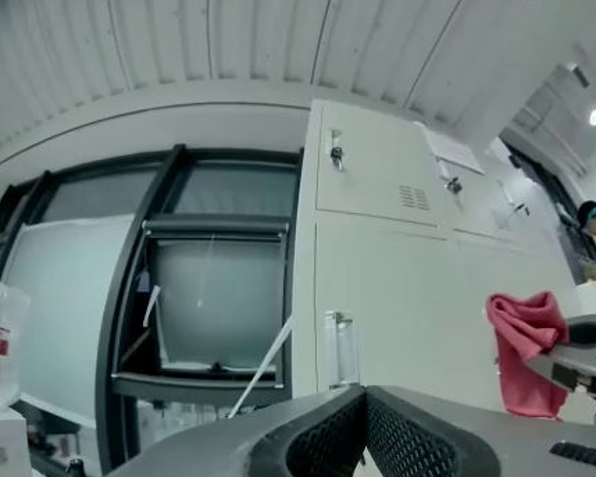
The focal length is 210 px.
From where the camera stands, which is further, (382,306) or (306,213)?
(306,213)

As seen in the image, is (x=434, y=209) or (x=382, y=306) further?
(x=434, y=209)

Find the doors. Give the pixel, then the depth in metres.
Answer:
(399, 277), 0.302 metres

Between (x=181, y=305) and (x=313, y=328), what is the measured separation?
1.182m

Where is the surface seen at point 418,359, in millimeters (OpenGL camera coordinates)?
(165, -170, -230)

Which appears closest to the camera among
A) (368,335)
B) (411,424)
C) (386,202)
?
(411,424)

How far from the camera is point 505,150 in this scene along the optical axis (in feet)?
5.799

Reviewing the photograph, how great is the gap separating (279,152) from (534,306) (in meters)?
1.729

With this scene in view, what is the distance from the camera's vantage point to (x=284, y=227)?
1.188 m

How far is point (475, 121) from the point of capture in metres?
1.196

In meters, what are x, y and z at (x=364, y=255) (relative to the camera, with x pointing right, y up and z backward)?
(0.105, -0.025, -0.323)

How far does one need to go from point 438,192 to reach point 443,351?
14.29 inches

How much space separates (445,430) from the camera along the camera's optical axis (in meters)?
0.040

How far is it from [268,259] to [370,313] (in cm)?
100.5

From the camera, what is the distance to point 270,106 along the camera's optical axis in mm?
1424

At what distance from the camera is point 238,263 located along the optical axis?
1234 mm

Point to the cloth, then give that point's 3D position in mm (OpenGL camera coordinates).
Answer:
(530,351), at (172, -80, -81)

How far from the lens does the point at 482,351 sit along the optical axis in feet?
0.743

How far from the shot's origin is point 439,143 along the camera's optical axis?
0.557 meters
